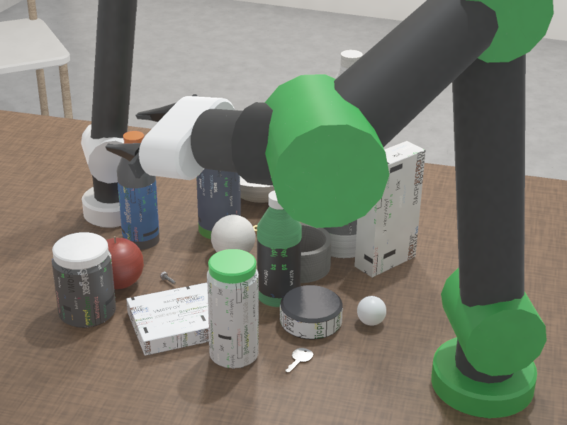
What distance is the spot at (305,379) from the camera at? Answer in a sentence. The z-distance from the camera to the spot at (305,379) is 1.24 m.
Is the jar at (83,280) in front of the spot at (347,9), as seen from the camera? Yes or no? yes
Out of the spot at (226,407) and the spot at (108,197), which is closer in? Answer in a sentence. Of the spot at (226,407) and the spot at (108,197), nearest the camera position is the spot at (226,407).
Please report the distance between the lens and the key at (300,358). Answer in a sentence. In camera coordinates, the key at (300,358) has a depth of 1.27 m.
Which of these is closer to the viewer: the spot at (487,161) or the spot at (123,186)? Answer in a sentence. Between the spot at (487,161) and the spot at (123,186), the one that comes first in depth is the spot at (487,161).
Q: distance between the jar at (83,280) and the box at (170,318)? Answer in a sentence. The vector from the jar at (83,280) to the box at (170,318) has a length of 0.13 m.
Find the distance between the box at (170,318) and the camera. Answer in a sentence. The distance between the lens and the box at (170,318) is 1.31 m.
